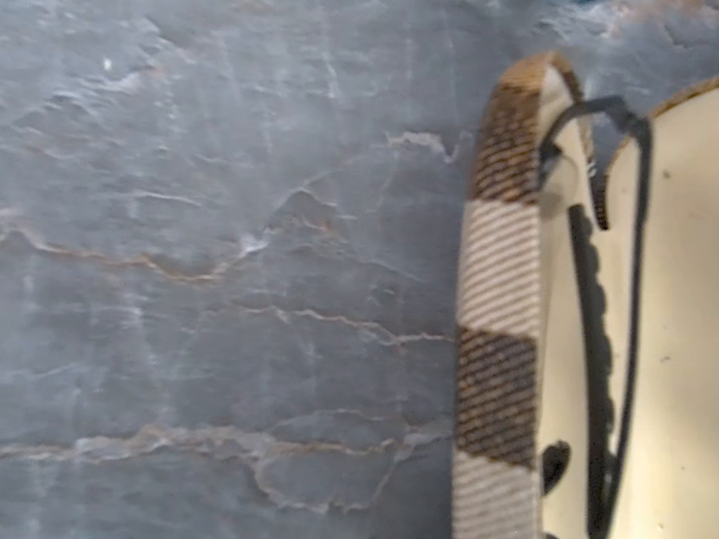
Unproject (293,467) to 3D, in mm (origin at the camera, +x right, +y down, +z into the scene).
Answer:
(-14, 42, 115)

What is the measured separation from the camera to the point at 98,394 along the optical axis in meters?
0.109

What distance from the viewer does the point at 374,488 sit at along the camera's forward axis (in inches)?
4.65

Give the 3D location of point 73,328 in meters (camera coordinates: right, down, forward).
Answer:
(-0.058, 0.011, 0.107)

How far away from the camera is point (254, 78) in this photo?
0.356 feet

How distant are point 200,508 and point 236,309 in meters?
0.042

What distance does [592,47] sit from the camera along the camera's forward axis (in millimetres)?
118

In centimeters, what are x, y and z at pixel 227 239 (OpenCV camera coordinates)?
(-2.8, -0.6, 11.0)

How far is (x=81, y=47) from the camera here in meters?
0.104

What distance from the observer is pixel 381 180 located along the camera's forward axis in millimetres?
113

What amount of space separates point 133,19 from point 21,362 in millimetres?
68

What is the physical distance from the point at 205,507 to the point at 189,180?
0.216ft

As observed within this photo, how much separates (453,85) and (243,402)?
0.261ft

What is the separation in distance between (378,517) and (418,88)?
0.300ft

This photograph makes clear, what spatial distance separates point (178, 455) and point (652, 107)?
131 mm

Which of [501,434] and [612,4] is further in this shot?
[612,4]

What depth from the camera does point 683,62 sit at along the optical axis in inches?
4.77

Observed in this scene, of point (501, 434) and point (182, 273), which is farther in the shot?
point (182, 273)

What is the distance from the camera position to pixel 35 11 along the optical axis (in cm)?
10.2

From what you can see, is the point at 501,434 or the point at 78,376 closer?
the point at 501,434

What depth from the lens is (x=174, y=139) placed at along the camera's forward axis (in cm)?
10.7
